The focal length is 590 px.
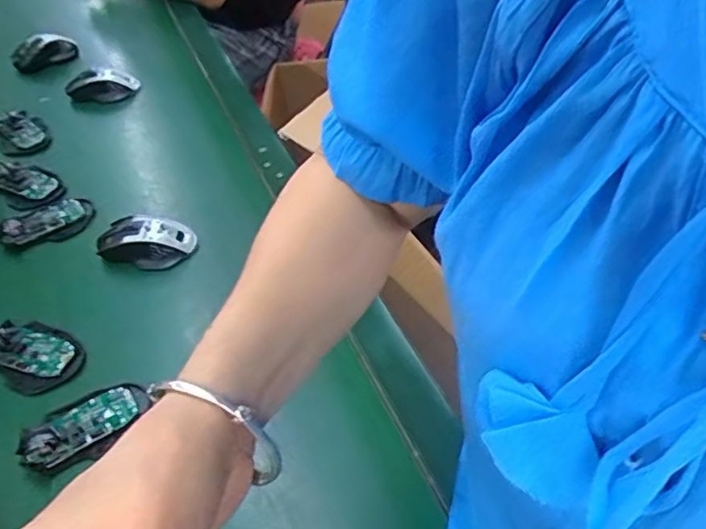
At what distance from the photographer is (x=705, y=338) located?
0.543ft

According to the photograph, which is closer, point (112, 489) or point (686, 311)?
point (686, 311)

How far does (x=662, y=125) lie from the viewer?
0.159 meters

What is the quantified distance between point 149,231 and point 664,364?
0.628 metres

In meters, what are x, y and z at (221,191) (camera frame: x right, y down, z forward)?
(-0.240, -0.133, 1.076)

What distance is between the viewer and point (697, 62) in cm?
14.9

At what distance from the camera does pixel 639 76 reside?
0.529 feet

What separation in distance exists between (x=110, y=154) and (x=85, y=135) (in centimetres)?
5.2

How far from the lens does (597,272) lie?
183 mm

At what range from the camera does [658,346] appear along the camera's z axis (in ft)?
0.572

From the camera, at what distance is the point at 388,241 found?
13.99 inches

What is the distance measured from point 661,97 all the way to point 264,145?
761mm

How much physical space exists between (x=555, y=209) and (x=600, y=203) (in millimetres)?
19

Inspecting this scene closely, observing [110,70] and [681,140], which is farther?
[110,70]

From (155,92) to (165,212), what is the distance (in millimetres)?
362

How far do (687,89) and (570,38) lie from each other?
3.9 cm

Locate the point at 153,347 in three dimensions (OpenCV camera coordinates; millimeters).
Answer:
(-210, 88, 622)

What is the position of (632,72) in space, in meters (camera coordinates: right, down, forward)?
(0.078, -0.053, 0.162)

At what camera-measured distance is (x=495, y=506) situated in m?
0.478

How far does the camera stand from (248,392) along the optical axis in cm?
24.0

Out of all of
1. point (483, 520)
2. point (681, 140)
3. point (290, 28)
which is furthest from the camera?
point (290, 28)

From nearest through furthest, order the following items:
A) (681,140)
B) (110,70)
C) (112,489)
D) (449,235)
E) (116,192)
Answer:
(681,140) < (112,489) < (449,235) < (116,192) < (110,70)

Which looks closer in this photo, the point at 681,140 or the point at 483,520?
the point at 681,140
